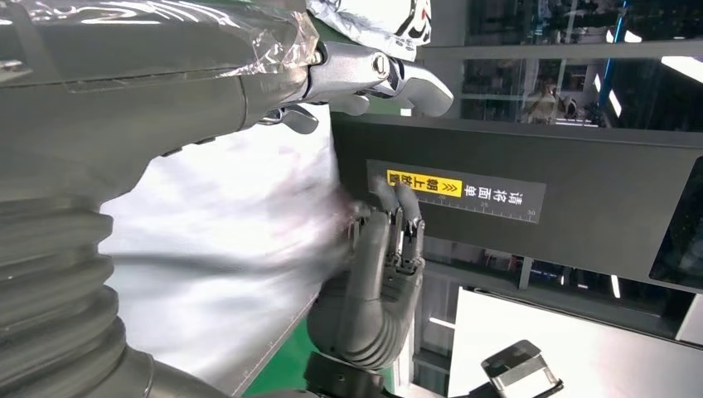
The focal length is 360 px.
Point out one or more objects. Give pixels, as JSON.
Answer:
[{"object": "parcel", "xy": [223, 241]}]

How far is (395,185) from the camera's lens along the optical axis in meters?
0.419

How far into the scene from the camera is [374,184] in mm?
435
